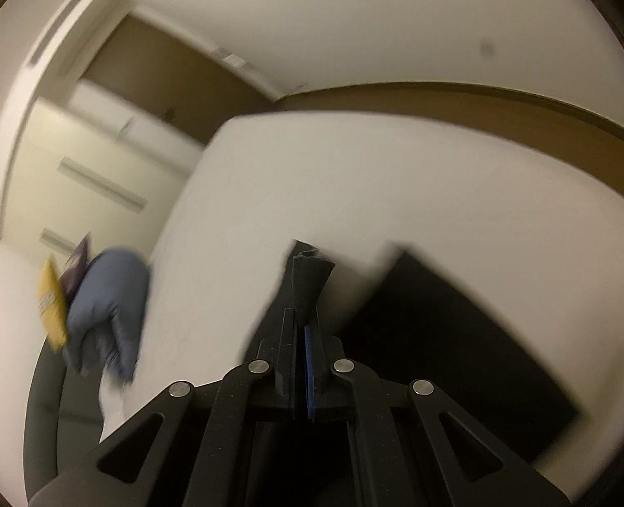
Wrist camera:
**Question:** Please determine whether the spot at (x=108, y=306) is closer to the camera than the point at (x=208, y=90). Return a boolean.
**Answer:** True

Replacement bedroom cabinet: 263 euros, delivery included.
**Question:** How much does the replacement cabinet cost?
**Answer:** 263 euros

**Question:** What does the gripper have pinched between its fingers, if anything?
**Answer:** a piece of dark cloth

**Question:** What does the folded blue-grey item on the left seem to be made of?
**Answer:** It seems to be made of soft fabric.

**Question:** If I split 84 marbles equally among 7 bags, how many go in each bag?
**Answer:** Each bag gets 12 marbles.

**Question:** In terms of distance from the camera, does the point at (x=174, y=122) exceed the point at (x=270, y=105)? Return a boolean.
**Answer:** False

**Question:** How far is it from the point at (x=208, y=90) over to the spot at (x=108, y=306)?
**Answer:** The segment joining the point at (x=208, y=90) and the spot at (x=108, y=306) has a length of 2.3 meters.

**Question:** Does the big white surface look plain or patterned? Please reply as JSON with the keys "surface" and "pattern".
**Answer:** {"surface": "big white surface", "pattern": "plain"}

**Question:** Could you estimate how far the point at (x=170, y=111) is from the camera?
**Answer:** The point at (x=170, y=111) lies at roughly 1.9 meters from the camera.

